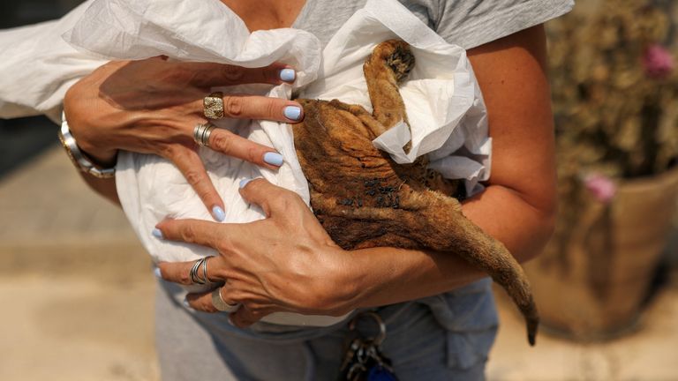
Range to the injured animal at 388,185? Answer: 0.86m
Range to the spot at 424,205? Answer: 0.86m
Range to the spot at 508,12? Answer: 0.86m
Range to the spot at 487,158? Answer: 0.91m
